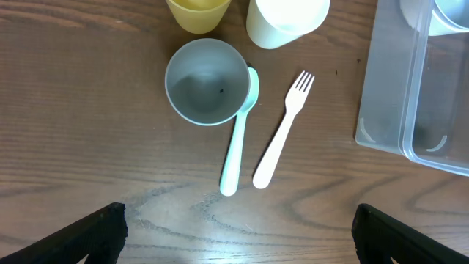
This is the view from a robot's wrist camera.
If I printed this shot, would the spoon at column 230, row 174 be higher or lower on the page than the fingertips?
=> Higher.
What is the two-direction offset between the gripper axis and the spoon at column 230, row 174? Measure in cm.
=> 0.7 cm to the left, 10.7 cm down.
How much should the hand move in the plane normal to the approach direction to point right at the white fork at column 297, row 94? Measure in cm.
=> 8.0 cm to the right, 2.0 cm down.
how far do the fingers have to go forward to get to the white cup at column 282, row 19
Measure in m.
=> 0.175 m.
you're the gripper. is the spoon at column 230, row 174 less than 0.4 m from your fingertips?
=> Yep.
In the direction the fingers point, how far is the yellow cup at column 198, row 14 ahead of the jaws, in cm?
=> 17.2 cm.
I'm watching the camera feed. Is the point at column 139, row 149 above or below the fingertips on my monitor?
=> Above.
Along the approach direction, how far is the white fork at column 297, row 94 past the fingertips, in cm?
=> 23.0 cm.
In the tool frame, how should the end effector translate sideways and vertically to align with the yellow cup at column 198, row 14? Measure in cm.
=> 3.4 cm to the left, 7.4 cm up.
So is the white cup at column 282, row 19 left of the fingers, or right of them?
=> Right.
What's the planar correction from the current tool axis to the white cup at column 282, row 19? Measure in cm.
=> 4.4 cm to the right, 7.0 cm up.
